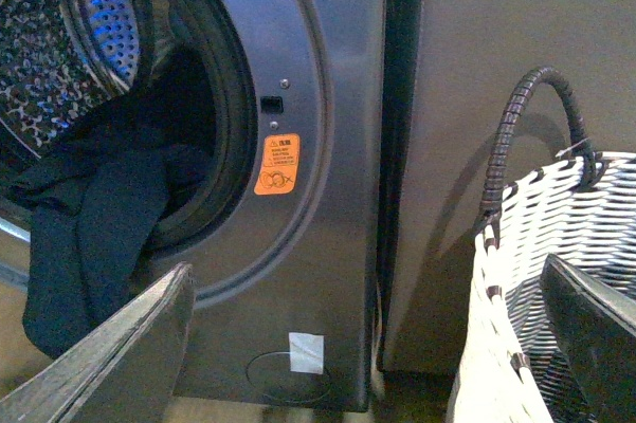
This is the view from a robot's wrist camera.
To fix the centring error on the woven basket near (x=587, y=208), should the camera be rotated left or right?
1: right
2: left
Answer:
1
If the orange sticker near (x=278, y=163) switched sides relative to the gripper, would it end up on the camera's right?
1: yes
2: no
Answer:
1
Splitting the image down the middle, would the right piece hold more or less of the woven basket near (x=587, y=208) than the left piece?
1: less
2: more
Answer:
2
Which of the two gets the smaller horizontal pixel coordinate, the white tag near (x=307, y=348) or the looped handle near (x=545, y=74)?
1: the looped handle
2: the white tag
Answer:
2
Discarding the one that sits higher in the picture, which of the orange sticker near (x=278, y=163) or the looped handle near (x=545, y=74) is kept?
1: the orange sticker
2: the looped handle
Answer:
1
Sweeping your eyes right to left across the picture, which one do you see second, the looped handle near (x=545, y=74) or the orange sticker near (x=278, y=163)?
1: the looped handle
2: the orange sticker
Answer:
2
